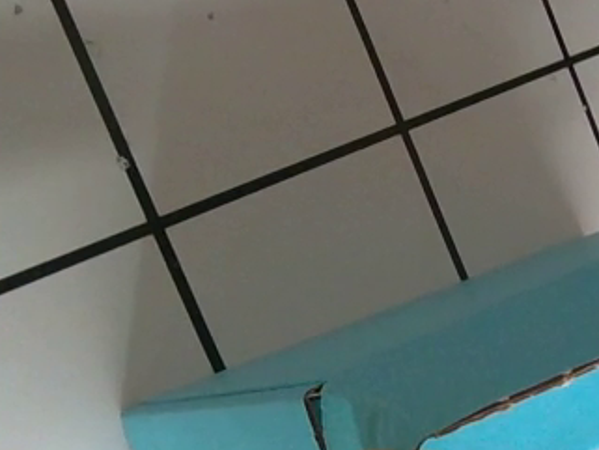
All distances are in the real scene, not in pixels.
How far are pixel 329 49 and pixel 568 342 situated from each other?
177mm

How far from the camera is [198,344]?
0.757ft

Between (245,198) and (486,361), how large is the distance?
0.15 metres

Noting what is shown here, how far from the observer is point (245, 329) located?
0.24 metres

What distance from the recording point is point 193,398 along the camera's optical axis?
17.9cm

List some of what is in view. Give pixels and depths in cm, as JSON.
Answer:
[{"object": "paper box", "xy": [540, 331], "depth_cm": 11.4}]

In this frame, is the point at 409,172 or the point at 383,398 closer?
the point at 383,398

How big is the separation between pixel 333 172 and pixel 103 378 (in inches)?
3.95

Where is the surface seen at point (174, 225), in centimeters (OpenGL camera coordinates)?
(-3.8, 0.0, -23.3)

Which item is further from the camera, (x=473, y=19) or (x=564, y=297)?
(x=473, y=19)

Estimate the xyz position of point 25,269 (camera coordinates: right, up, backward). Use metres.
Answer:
(-0.075, -0.012, -0.213)

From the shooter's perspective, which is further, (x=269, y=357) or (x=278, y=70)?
(x=278, y=70)

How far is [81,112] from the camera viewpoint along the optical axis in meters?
0.23

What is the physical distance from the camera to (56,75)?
8.82 inches

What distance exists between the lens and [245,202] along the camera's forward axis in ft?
0.80

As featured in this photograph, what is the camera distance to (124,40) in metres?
0.23

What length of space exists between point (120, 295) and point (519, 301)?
135 millimetres

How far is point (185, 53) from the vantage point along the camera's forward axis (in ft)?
0.79
